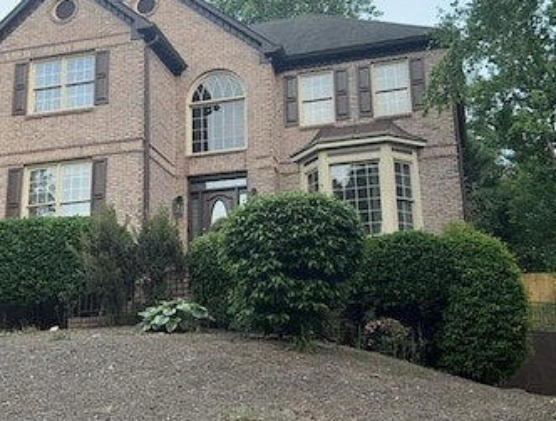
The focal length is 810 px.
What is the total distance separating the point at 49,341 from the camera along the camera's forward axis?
42.5 ft

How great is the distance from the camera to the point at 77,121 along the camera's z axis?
19.1m

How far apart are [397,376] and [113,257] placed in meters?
6.00

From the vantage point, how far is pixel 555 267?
34229mm

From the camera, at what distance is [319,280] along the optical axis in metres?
12.7

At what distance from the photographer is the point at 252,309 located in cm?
1304

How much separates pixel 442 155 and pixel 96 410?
12471mm

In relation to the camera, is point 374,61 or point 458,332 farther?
point 374,61

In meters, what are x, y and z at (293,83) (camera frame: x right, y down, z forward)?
(0.41, -3.35, 21.30)

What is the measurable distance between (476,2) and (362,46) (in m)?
7.56

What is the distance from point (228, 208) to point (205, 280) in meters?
5.71

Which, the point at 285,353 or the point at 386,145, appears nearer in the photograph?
the point at 285,353

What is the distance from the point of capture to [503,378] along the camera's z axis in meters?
14.6

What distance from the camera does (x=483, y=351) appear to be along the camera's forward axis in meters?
14.2

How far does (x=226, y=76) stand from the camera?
70.2 ft

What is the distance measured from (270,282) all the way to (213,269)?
2508mm

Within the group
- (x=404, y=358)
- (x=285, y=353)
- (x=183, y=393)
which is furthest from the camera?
(x=404, y=358)

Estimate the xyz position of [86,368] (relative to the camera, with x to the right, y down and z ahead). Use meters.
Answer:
(-2.63, 2.16, 11.00)

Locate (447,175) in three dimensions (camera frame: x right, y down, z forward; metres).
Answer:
(4.00, -0.84, 19.43)

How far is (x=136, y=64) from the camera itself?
19.2 metres

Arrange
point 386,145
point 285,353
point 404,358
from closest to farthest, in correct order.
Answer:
1. point 285,353
2. point 404,358
3. point 386,145

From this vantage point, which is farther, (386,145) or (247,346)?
(386,145)

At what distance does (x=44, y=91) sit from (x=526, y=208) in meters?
19.2
